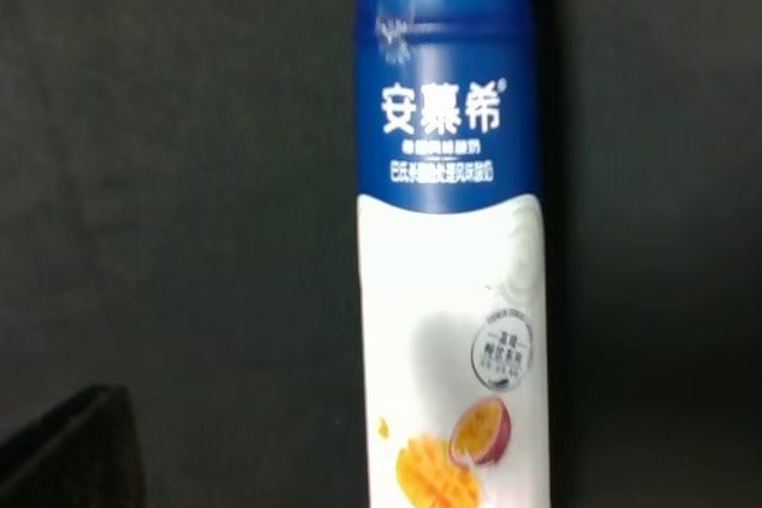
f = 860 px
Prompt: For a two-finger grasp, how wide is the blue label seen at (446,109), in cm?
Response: Approximately 4.5 cm.

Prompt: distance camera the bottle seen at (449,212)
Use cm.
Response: About 21.0 cm from the camera.

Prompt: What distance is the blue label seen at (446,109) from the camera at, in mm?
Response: Estimated at 207 mm.

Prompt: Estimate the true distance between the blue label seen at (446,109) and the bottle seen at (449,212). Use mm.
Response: It comes to 25 mm.

